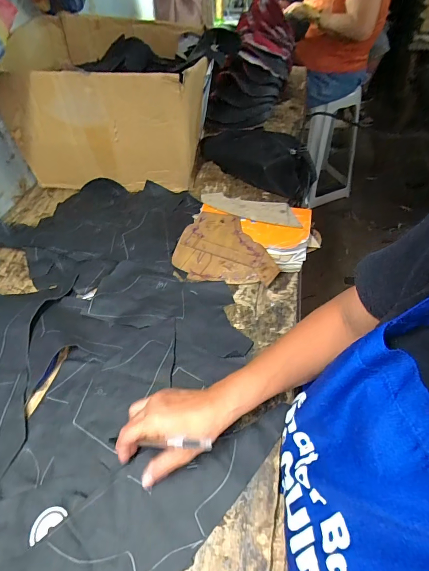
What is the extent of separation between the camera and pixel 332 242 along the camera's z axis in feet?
5.481

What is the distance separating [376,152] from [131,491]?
2.064 meters

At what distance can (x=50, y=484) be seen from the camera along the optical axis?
0.367m

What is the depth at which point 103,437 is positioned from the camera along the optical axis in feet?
1.298

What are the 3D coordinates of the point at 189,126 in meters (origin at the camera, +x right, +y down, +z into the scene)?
(-0.049, -0.304, 0.625)

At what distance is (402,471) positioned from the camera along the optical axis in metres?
0.220

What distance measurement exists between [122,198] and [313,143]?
125.1cm

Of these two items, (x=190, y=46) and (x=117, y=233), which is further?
(x=190, y=46)

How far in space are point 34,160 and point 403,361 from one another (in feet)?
2.425

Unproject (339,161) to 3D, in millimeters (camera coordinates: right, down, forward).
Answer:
(725, -723, 1904)

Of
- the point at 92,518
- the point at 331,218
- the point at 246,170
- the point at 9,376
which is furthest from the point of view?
the point at 331,218

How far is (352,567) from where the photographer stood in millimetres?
238

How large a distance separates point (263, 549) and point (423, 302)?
287 millimetres

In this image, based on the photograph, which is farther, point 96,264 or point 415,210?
point 415,210

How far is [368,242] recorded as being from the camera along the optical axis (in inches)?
66.77

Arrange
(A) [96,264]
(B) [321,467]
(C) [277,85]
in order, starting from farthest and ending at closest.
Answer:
(C) [277,85]
(A) [96,264]
(B) [321,467]

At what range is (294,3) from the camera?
1.230 metres

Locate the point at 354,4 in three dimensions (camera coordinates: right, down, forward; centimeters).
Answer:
(49.8, -100.2, 116.7)

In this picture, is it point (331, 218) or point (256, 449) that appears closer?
point (256, 449)

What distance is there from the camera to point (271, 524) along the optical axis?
0.340 meters

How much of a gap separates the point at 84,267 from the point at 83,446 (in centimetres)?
30.0

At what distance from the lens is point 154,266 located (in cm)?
57.8

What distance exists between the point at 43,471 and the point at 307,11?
160.6cm
